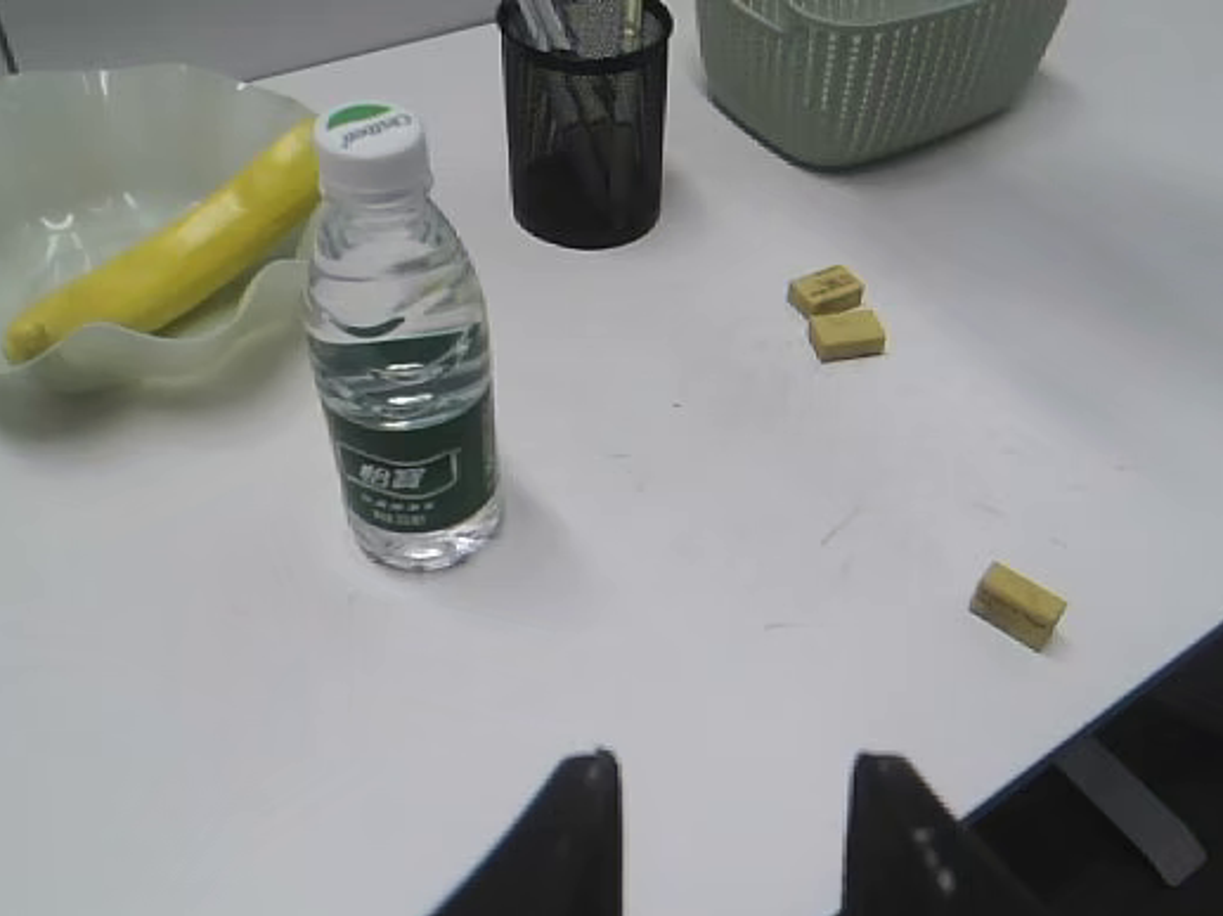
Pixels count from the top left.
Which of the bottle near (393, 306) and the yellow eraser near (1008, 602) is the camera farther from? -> the yellow eraser
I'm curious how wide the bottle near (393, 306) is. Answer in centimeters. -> 5.5cm
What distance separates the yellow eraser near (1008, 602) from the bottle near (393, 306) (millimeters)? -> 243mm
